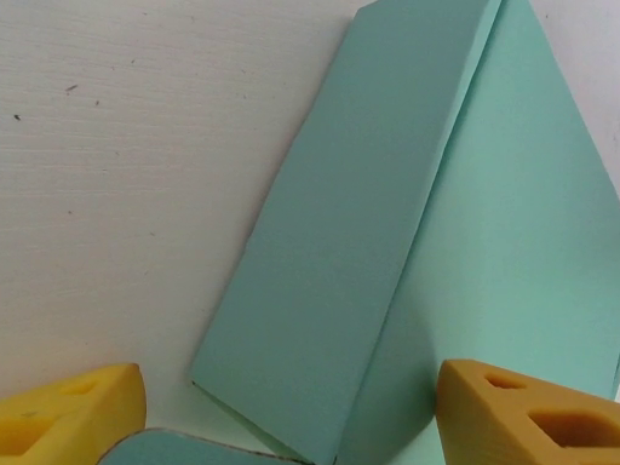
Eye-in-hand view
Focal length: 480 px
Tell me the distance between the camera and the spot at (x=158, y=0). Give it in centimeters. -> 8.6 cm
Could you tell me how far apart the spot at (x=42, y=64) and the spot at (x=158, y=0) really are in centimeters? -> 2.5 cm
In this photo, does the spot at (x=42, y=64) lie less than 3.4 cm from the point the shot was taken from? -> no
